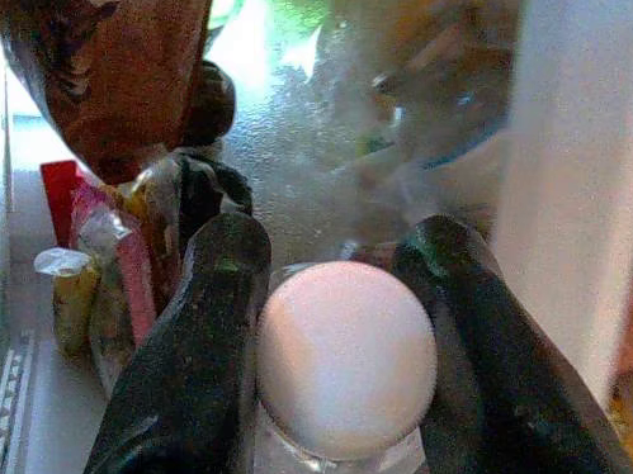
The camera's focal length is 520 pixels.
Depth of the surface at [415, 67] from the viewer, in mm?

260

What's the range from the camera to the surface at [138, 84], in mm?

314

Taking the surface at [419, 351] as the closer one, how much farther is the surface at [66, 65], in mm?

217

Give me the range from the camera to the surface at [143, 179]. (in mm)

375

